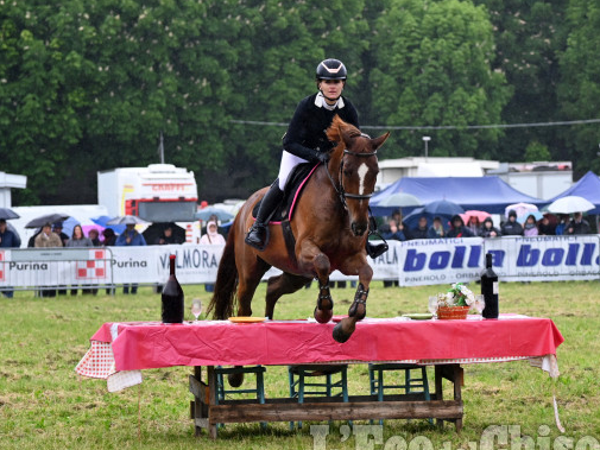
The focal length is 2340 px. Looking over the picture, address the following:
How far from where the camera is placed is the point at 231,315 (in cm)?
2299

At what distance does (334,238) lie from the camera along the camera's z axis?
18529 mm

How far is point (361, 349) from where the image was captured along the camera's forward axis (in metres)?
18.4

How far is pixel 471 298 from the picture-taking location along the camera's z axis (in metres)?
19.0

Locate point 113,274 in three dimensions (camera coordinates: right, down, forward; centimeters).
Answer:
(-434, 116, 5449)

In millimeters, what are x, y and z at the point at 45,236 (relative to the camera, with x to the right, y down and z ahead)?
(-6001, 281, 55261)

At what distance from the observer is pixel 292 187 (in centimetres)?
2000

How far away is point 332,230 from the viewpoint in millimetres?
18483

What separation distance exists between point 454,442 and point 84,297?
119 feet

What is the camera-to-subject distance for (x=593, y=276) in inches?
2235

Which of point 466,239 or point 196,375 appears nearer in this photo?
point 196,375

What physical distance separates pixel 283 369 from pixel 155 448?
950 cm

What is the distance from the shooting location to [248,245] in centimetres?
2068

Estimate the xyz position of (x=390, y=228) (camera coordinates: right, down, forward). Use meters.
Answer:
(2.35, 0.09, 60.82)

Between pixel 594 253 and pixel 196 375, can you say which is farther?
pixel 594 253

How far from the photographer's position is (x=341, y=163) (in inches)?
714

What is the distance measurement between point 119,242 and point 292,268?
37.4 metres

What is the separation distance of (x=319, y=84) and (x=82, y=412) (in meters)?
4.64

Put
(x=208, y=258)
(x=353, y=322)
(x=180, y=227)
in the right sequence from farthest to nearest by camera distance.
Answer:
1. (x=180, y=227)
2. (x=208, y=258)
3. (x=353, y=322)

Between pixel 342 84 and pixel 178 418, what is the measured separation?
3742 millimetres

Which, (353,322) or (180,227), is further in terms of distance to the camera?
(180,227)

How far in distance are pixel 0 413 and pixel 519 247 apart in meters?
36.3

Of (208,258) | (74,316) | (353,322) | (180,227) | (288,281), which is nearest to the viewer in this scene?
(353,322)
